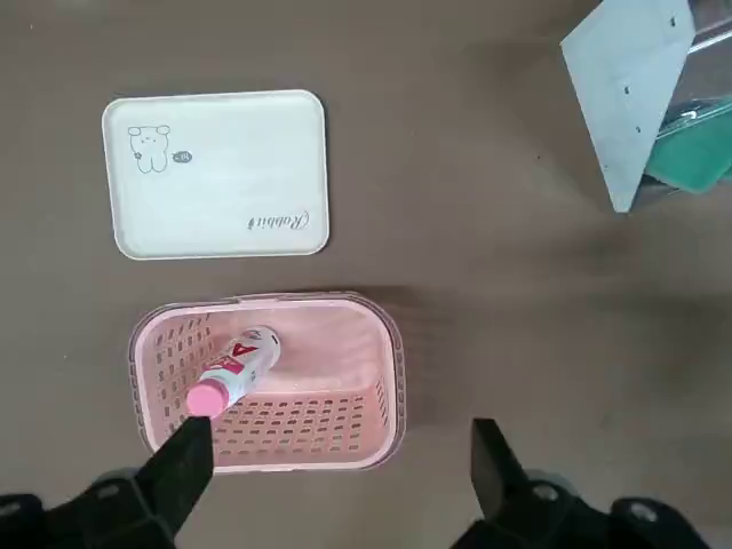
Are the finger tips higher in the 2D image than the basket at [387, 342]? No.
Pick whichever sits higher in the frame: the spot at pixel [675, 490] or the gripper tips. The gripper tips.
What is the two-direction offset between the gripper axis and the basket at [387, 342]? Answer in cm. Right: 2.3cm and down: 5.3cm.
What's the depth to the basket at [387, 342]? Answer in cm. ~46.3cm.
